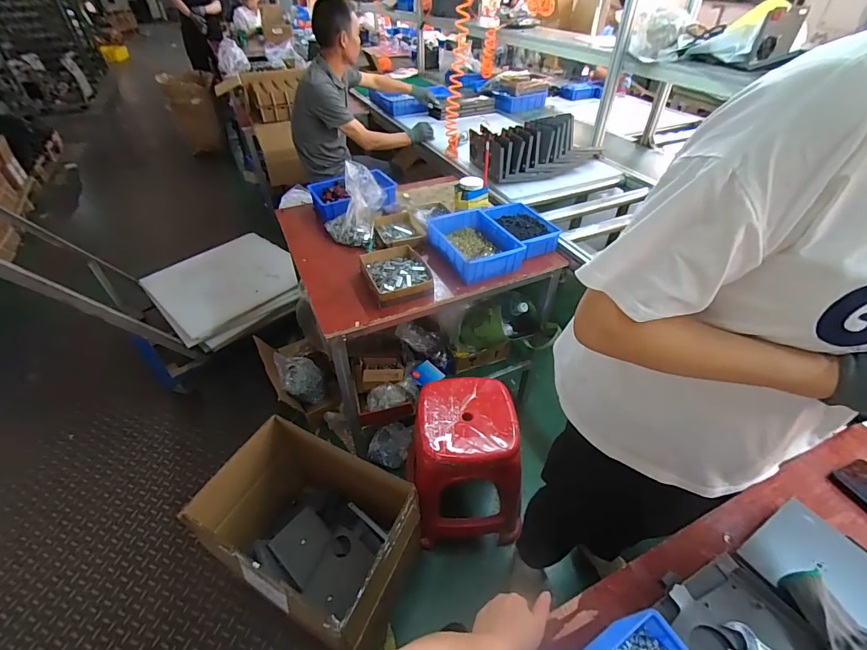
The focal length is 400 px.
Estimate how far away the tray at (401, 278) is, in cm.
118.0
